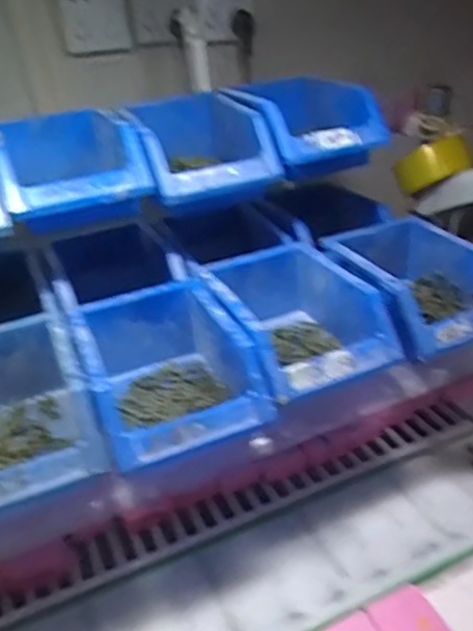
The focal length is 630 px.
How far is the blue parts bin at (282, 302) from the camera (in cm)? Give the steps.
Edges: (192, 267), (403, 358)
Real size ≈ 21.5 cm
Size in the image = √((403 - 192)² + (358 - 267)²) = 230 px
Depth = focal length · real size / size in the image = 630 · 21.5 / 230 = 58.9 cm
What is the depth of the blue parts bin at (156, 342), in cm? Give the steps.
Edges: (144, 290), (198, 447)
Real size ≈ 14.2 cm
Size in the image = √((198 - 144)² + (447 - 290)²) = 166 px
Depth = focal length · real size / size in the image = 630 · 14.2 / 166 = 53.9 cm
